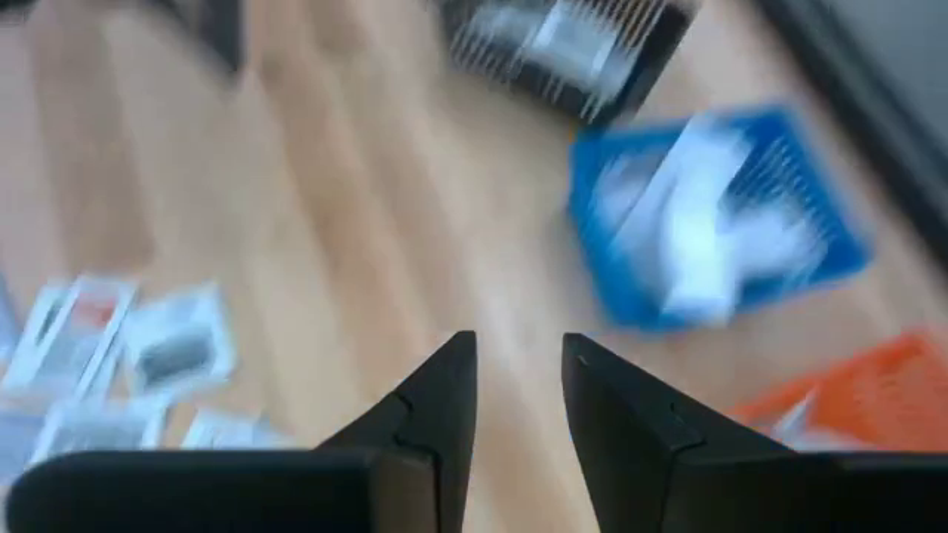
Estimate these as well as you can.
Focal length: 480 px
To close up the space between the gripper and the blue tray near column 781, row 172, which way should the gripper move sideways? Answer in JSON.
Answer: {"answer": "right"}
hey, in this photo is the blue tray near column 781, row 172 on the left or right side of the white packet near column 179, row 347? Answer in JSON.
Answer: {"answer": "right"}
Would a 29cm advance of the gripper leave its fingertips short of the spot where they're even with the blue tray near column 781, row 172? Answer in JSON.
Answer: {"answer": false}
quick one: in the image, would the blue tray near column 781, row 172 go down or up to get to the white packet? Answer in JSON.
Answer: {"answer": "down"}
Would the gripper's fingertips be short of the white packet after a 10cm push forward? Answer in JSON.
Answer: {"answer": true}
